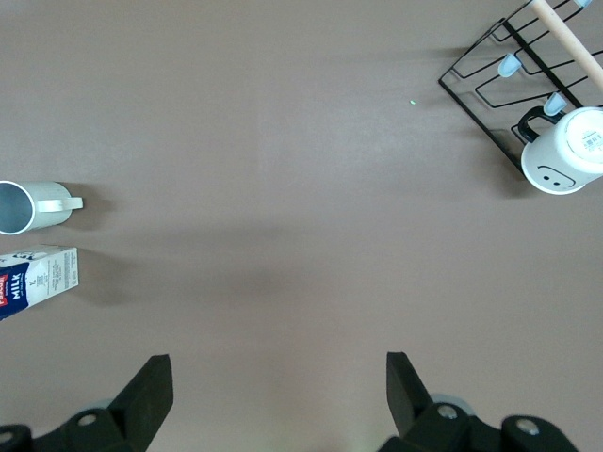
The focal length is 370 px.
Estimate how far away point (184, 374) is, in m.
0.677
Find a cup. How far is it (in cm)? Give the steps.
Position in the image: (40, 209)
Opposite edges: (41, 182), (41, 227)
Span in the image = 227 - 182 = 45 px
Real span ≈ 7.3 cm
Depth = focal length * real span / span in the image = 370 * 7.3 / 45 = 60.0 cm
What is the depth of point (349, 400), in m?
0.671
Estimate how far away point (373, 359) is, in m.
0.656
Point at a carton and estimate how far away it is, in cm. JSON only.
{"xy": [39, 272], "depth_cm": 52.7}
